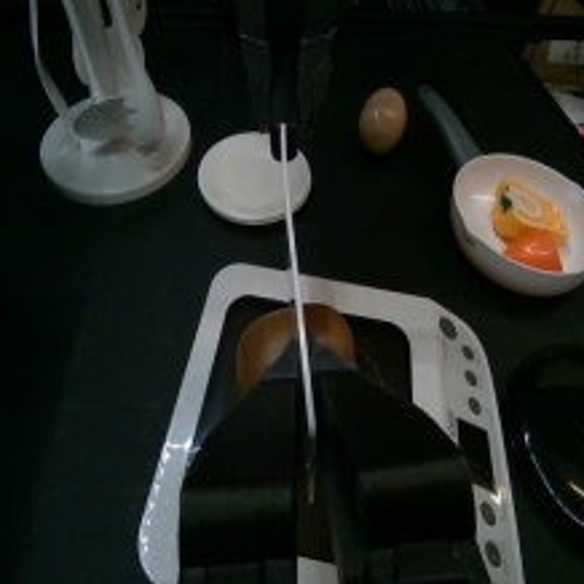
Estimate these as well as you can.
Looking at the spot at pixel x=124, y=250 and the spot at pixel x=507, y=529, the one further back is the spot at pixel x=124, y=250.
The distance between the lens and the spot at pixel x=212, y=250 is 14.0 inches.
The picture puts the spot at pixel x=429, y=320 at a depth of 11.9 inches.
